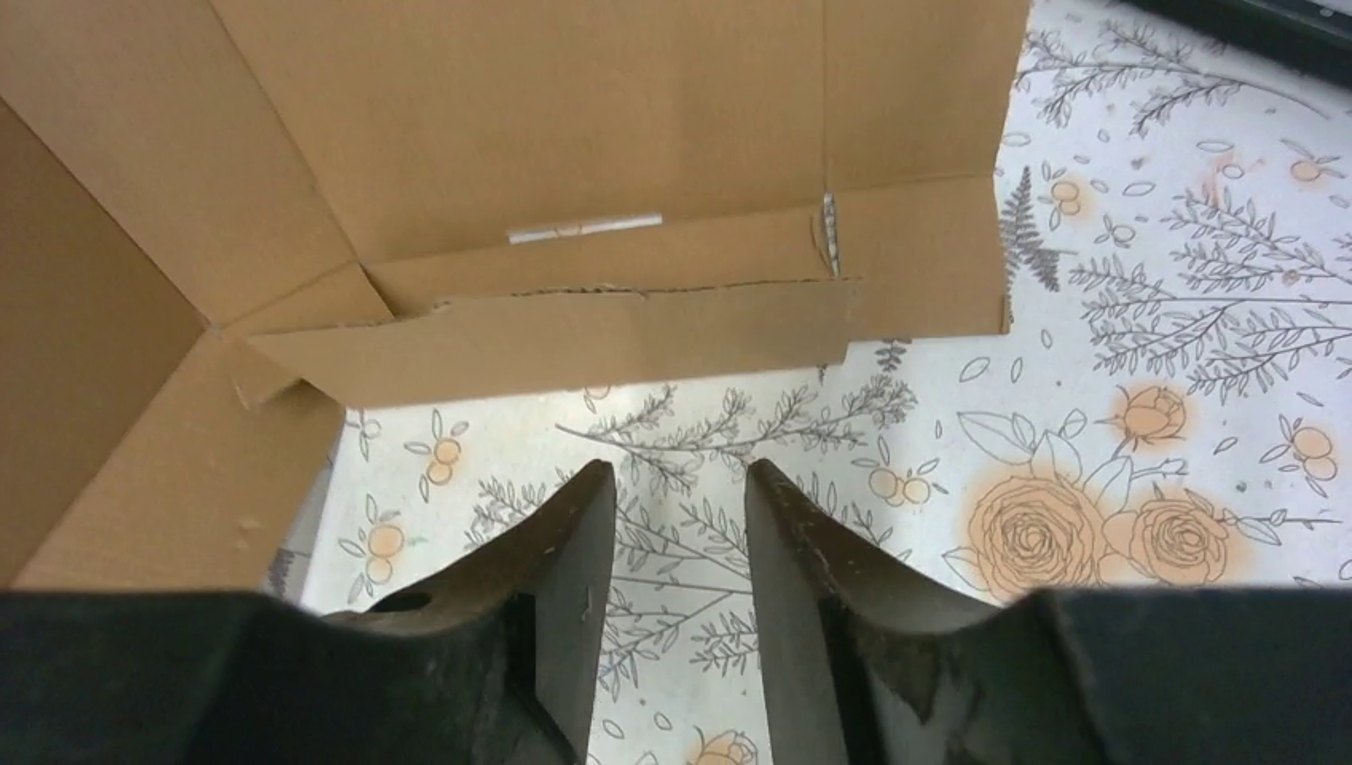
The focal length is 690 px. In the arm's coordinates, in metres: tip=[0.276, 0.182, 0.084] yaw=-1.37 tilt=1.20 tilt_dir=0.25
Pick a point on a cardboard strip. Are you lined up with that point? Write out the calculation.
Cardboard strip: pixel (499, 346)
Spot straight below the gripper: (717, 523)
Offset right in the image ~ -0.064 m
Offset up in the image ~ 0.051 m
Image right, in the arm's axes = (cos(yaw), sin(yaw)) = (cos(-1.37), sin(-1.37)) = (0.199, -0.980)
Image up, in the arm's axes = (-sin(yaw), cos(yaw)) = (0.980, 0.199)
Move = offset right * image right + offset up * image up = -0.064 * (0.199, -0.980) + 0.051 * (0.980, 0.199) = (0.037, 0.073) m
New position = tip + move = (0.276, 0.182) + (0.037, 0.073) = (0.313, 0.255) m
Length of the move = sqrt(0.037**2 + 0.073**2) = 0.082 m
Lined up (within 0.02 m)? 0.082 >= 0.02, so no
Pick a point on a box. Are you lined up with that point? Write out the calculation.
Box: pixel (373, 287)
Spot straight below the gripper: (717, 523)
Offset right in the image ~ -0.122 m
Offset up in the image ~ 0.085 m
Image right, in the arm's axes = (cos(yaw), sin(yaw)) = (cos(-1.37), sin(-1.37)) = (0.199, -0.980)
Image up, in the arm's axes = (-sin(yaw), cos(yaw)) = (0.980, 0.199)
Move = offset right * image right + offset up * image up = -0.122 * (0.199, -0.980) + 0.085 * (0.980, 0.199) = (0.059, 0.136) m
New position = tip + move = (0.276, 0.182) + (0.059, 0.136) = (0.335, 0.318) m
Length of the move = sqrt(0.059**2 + 0.136**2) = 0.148 m
Lined up (within 0.02 m)? 0.148 >= 0.02, so no
